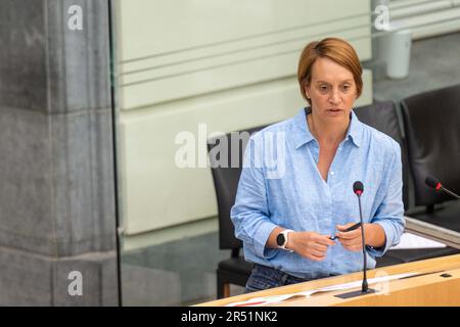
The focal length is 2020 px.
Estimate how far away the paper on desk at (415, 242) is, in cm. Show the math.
Opposite edges: (392, 247), (445, 247)
Actual span ≈ 23.6 cm
Apparent span = 445 − 392 = 53 px
Depth = focal length × actual span ÷ apparent span = 2020 × 23.6 ÷ 53 = 899.5 cm
